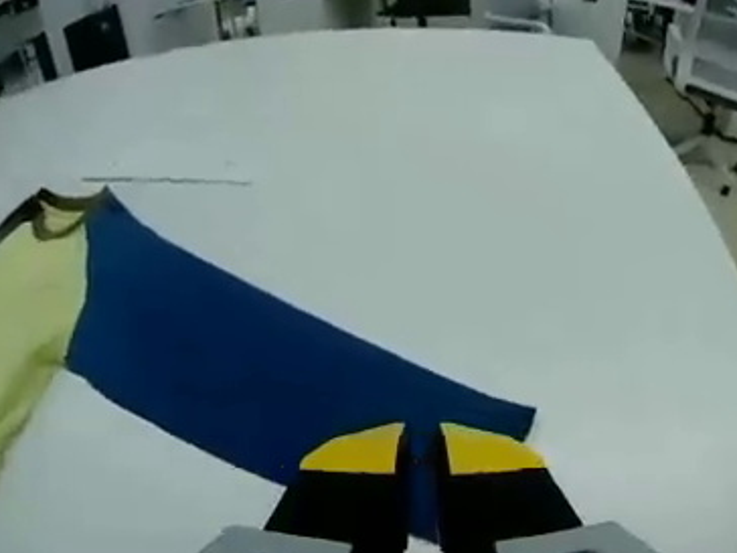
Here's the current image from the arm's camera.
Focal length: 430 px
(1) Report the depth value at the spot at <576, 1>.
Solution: 1559 millimeters
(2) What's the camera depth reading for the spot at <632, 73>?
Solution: 2543 millimeters
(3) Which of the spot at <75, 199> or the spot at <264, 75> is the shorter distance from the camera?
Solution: the spot at <75, 199>
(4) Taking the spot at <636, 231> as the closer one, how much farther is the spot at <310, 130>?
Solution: 180 millimeters
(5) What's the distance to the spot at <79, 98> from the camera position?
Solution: 815 millimeters
